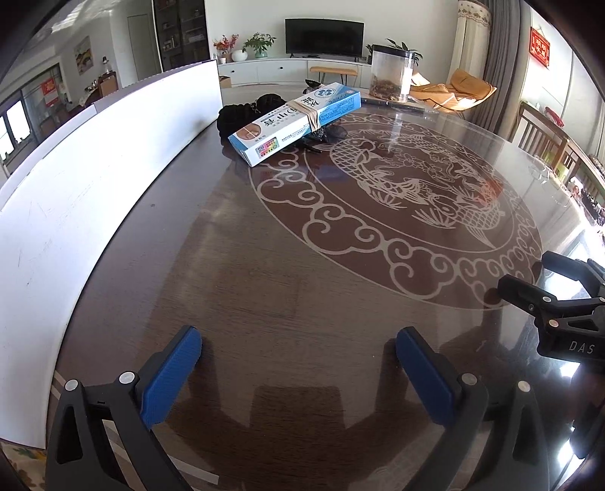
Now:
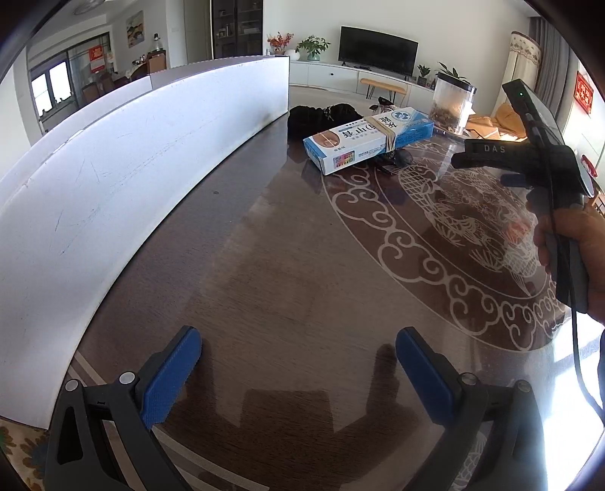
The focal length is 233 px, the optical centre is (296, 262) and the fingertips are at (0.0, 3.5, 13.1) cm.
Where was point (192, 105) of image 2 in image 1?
[122, 129]
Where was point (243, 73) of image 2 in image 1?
[168, 87]
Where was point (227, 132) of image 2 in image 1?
[160, 146]
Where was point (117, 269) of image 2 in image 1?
[77, 291]
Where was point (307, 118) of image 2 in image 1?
[234, 116]
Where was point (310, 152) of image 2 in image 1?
[236, 147]
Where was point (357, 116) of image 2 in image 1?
[282, 103]
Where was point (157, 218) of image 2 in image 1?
[104, 240]
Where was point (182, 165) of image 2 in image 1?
[120, 186]
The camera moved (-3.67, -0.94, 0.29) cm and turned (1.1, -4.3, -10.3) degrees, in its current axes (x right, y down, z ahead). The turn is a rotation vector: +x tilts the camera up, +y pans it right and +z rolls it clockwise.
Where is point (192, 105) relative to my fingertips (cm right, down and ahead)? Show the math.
Same point in image 1: (122, 129)
Lens distortion: too large to triangulate
Depth ≈ 14.1 cm
Right of the camera ≈ -8.3 cm
Down from the camera ≈ -12.4 cm
From the fingertips = (right, down, depth) − fingertips = (-8.3, -12.4, 14.1) − (0.0, 3.5, 13.1) = (-8.3, -15.9, 1.0) cm
Would closing now pinch that exact spot? no
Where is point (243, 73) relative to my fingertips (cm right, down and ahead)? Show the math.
Same point in image 1: (168, 87)
Lens distortion: too large to triangulate
Depth ≈ 17.7 cm
Right of the camera ≈ -5.5 cm
Down from the camera ≈ -19.4 cm
From the fingertips = (right, down, depth) − fingertips = (-5.5, -19.4, 17.7) − (0.0, 3.5, 13.1) = (-5.5, -22.9, 4.6) cm
Would closing now pinch that exact spot? no
